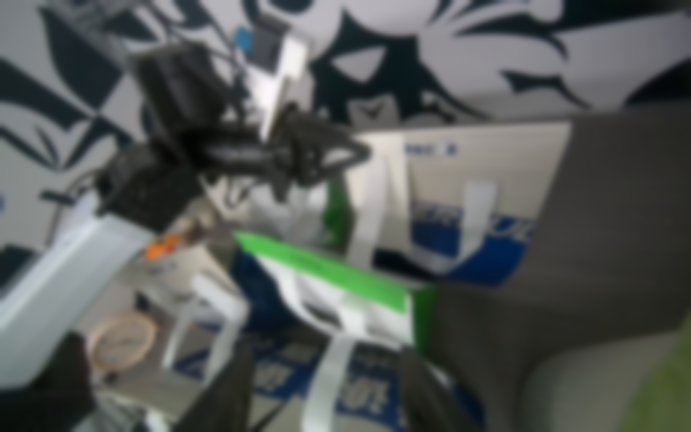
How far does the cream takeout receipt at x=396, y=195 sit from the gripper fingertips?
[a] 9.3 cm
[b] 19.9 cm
[b]
